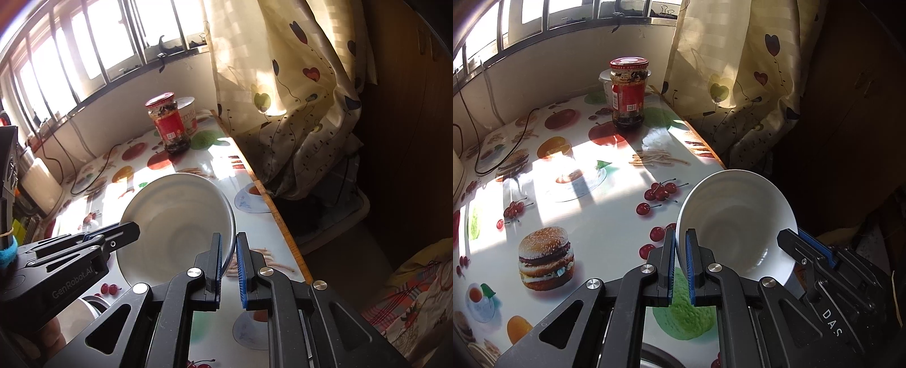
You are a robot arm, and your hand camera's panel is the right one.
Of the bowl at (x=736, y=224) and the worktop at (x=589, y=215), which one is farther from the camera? Of the worktop at (x=589, y=215) and the bowl at (x=736, y=224), the one with the larger depth is the worktop.
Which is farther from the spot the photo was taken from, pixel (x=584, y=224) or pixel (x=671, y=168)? Of pixel (x=584, y=224) and pixel (x=671, y=168), the one with the larger depth is pixel (x=671, y=168).
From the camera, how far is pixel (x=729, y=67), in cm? The distance between the lens and pixel (x=729, y=67) is 31.5 centimeters.
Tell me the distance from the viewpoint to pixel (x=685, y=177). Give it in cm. Pixel (x=685, y=177) has a depth from the camera of 26.5 centimeters.
